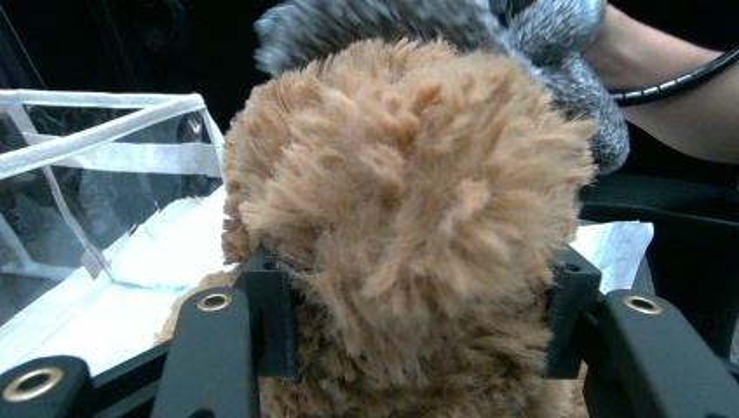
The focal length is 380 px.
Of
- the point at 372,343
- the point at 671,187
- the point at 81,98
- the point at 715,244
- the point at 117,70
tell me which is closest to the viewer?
the point at 372,343

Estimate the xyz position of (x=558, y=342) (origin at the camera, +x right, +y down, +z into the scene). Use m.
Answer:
(0.037, 0.026, 0.075)

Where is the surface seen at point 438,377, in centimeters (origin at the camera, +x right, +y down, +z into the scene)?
(1.4, 3.3, 7.5)

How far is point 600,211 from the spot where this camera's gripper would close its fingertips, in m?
0.344

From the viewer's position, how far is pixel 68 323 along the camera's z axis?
36.6 centimetres

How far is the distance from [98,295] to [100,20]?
1328mm

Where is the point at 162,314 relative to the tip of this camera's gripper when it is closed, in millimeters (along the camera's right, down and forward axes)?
(-207, 93, 246)

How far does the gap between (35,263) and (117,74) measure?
132.4 centimetres

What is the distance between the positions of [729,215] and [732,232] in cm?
1.7

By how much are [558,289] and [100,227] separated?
420mm

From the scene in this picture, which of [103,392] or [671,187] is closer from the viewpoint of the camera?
[103,392]

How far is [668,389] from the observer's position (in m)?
0.048

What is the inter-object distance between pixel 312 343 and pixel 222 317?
0.023 m

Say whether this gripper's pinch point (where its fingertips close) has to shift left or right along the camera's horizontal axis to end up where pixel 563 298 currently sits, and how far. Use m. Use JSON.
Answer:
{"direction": "right", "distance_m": 0.028}

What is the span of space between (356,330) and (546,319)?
37 millimetres

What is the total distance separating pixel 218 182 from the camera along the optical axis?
0.289 metres

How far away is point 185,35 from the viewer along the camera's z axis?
1.306 m

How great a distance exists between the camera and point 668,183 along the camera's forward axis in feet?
1.259

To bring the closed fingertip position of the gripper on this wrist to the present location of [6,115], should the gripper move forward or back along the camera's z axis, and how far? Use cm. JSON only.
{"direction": "forward", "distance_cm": 18.1}

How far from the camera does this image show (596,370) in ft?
0.227

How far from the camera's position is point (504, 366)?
7.4 centimetres

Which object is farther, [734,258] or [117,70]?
[117,70]

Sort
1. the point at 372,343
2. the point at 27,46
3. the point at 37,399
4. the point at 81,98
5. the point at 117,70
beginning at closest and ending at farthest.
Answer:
the point at 37,399 → the point at 372,343 → the point at 81,98 → the point at 27,46 → the point at 117,70

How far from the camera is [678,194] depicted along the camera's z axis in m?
0.366

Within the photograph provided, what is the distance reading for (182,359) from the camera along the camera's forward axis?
0.054 m

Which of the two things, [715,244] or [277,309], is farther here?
[715,244]

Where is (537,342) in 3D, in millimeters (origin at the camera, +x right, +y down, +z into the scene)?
(32, 26, 72)
